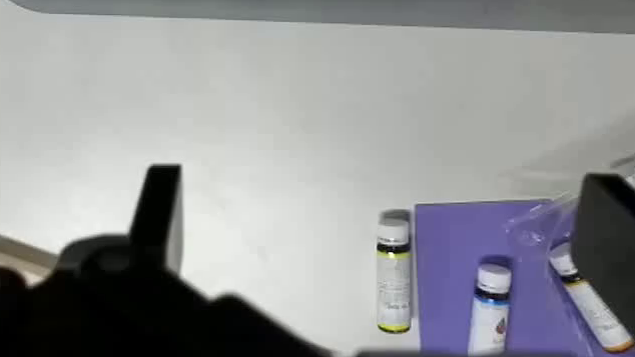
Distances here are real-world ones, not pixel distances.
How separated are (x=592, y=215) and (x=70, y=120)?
448 mm

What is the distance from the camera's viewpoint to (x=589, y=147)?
526mm

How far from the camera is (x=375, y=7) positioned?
1.678 ft

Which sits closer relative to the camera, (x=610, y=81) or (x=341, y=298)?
(x=610, y=81)

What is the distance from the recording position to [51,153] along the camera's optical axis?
0.540 metres

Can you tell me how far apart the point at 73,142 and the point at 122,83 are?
0.059 meters

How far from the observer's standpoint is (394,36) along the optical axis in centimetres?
51.4

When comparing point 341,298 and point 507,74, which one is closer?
point 507,74

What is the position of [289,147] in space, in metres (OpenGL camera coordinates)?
(-0.021, 0.023, -0.533)

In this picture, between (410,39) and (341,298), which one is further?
(341,298)

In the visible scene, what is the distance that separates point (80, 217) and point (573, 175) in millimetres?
358

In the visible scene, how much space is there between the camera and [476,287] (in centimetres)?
54.0

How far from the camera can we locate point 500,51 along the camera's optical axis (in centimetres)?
51.4

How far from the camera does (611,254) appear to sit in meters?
0.153

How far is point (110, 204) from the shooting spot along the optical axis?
1.791 feet

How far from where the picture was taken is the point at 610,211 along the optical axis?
0.502 feet

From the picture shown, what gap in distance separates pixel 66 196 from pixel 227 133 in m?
0.134

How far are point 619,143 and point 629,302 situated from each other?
1.337 ft

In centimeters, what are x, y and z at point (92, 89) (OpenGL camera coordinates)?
(-16.7, 6.6, -52.9)

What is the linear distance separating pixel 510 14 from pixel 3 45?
366 mm

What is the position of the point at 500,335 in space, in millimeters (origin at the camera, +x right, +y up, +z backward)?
(124, -107, -535)
